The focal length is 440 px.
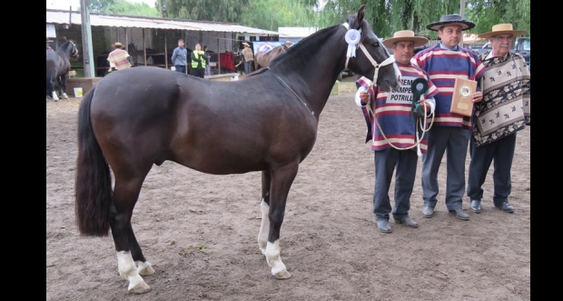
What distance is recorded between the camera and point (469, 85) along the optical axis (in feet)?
14.5

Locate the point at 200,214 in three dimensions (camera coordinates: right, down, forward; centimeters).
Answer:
(-89, 70, 485)

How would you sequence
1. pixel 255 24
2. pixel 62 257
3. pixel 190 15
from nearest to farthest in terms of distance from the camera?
pixel 62 257 → pixel 190 15 → pixel 255 24

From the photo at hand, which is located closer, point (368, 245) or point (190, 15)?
point (368, 245)

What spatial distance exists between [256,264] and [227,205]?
1.49m

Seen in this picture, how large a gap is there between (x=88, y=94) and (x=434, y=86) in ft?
10.4

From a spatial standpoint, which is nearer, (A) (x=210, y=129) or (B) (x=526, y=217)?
(A) (x=210, y=129)

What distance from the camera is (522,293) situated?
318 centimetres

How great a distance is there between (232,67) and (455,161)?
74.6 ft

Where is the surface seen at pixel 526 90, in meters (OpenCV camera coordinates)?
(2.74, -0.67, 4.91)

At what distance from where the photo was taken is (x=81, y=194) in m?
3.11

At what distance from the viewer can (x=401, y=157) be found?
14.8 ft

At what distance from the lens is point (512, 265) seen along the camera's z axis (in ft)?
12.0

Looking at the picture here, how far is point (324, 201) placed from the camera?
5350 millimetres

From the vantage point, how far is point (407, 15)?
1692 cm

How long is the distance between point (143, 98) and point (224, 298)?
1.51 meters

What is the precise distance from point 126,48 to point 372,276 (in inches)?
851

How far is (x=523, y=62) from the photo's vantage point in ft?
15.9

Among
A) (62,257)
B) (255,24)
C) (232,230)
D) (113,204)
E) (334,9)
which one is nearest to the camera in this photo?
(113,204)

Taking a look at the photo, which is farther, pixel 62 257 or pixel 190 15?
pixel 190 15

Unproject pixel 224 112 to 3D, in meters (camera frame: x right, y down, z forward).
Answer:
(-0.42, -0.28, 3.24)

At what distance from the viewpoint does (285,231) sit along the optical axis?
4.45 metres

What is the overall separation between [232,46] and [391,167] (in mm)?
26241
